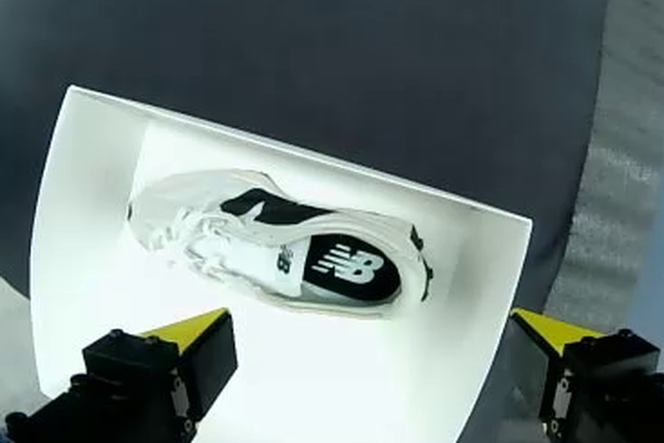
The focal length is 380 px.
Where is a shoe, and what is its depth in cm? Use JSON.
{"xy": [228, 225], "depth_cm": 29.0}
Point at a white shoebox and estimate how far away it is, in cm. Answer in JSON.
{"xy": [333, 425], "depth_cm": 36.2}
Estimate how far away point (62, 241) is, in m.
0.267
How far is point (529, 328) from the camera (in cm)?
8.8
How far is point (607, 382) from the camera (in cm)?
5.9
